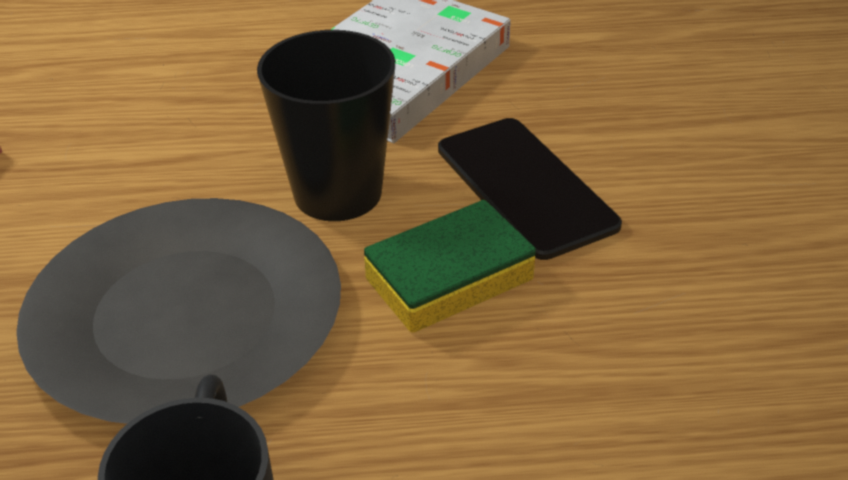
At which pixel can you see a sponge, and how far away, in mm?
(448, 265), 647 mm

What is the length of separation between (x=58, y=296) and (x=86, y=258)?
0.119 ft

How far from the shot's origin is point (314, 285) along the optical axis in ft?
2.157

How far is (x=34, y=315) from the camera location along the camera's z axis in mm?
639

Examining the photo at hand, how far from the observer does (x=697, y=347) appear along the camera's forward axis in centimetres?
63.0

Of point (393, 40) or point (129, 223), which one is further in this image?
point (393, 40)

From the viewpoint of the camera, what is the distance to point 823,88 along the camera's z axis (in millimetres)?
841

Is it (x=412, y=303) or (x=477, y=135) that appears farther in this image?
(x=477, y=135)

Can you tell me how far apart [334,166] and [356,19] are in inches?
9.53

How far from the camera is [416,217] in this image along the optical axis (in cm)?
72.6

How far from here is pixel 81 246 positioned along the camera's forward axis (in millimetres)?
686

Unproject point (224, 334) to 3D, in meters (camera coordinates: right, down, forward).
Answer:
(-0.123, 0.058, 0.638)

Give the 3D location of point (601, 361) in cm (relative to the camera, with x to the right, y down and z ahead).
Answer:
(10.7, 7.3, 62.2)

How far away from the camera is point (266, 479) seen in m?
0.471

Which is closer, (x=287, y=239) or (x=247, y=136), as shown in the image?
(x=287, y=239)

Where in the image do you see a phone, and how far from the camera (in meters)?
(529,187), 0.736 meters

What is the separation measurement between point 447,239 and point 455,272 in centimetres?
3.1

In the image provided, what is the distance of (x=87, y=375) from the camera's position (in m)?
0.606

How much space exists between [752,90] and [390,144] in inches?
11.84
